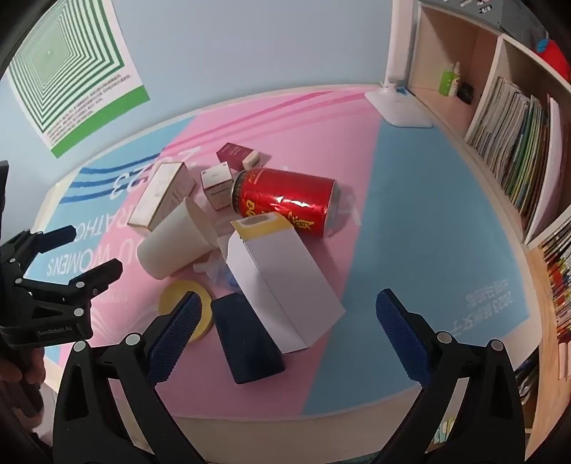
Camera distance of the spot at (319, 295)? A rough figure will do.
17 centimetres.

Camera distance of the spot at (316, 291)? A rough figure will do.
17 centimetres.

Camera distance of the spot at (399, 222)? A rough figure will do.
25 centimetres.

Camera distance of the spot at (373, 405)? A rough figure will do.
16 centimetres.

Camera distance of the spot at (266, 143)? A rough figure will do.
35 centimetres.

Camera distance of the spot at (242, 396)? A rough figure will do.
17 centimetres.

